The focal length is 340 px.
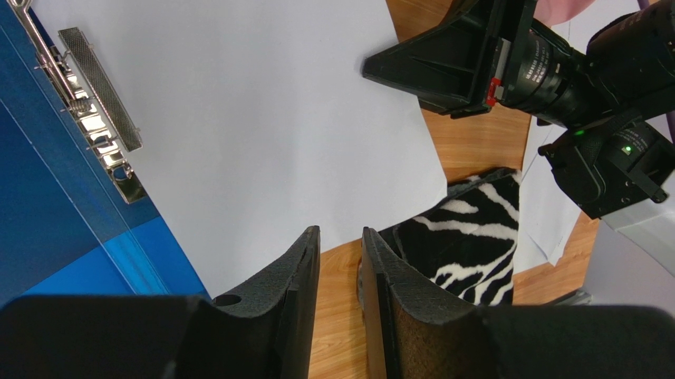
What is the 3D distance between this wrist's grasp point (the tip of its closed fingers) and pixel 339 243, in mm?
192

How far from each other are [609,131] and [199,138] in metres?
0.32

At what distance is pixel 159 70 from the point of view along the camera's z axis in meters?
0.22

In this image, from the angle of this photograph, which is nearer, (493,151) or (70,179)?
(70,179)

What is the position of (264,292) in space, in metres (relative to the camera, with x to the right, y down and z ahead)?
(-0.018, 0.023, 0.077)

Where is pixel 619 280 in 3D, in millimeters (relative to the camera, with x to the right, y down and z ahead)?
(617, 196, 753)

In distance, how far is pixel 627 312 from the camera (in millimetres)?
32

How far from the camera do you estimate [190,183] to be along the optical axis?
25.0cm

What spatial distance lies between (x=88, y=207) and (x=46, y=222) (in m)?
0.02

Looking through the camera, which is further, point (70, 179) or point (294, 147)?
point (294, 147)

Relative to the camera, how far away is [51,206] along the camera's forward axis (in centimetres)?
20.9

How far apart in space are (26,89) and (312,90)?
18.1cm

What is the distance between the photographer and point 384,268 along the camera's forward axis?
0.314 feet

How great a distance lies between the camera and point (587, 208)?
30.9 cm

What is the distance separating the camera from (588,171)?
27.9 centimetres

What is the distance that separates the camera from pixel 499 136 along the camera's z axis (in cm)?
44.8

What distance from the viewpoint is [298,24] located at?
26.5cm

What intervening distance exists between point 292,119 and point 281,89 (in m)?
0.03

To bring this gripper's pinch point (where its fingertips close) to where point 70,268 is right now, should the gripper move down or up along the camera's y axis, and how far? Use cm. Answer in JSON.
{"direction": "down", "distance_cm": 3.1}

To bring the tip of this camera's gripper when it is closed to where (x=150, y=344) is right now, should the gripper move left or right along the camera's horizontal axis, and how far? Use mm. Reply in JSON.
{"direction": "left", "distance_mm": 16}

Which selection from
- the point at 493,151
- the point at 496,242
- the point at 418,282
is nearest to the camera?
the point at 418,282

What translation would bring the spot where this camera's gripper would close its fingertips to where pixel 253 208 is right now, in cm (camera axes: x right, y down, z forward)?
(-7.2, -0.6, 13.2)

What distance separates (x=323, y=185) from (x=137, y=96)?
0.519 ft

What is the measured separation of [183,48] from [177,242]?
0.14 meters

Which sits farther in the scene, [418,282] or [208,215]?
[208,215]

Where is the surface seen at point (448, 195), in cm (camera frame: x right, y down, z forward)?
(12.4, 0.3, 40.0)

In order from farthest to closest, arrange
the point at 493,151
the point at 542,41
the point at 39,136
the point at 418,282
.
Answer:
the point at 493,151, the point at 542,41, the point at 39,136, the point at 418,282
